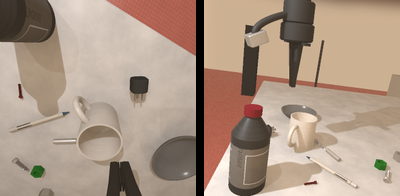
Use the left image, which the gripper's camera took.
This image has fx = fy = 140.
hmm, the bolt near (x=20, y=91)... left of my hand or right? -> left
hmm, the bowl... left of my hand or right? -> right
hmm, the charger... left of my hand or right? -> right
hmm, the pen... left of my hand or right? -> left
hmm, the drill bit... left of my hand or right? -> left
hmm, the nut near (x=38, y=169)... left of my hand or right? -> left
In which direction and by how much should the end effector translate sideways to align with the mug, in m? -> left 0.028
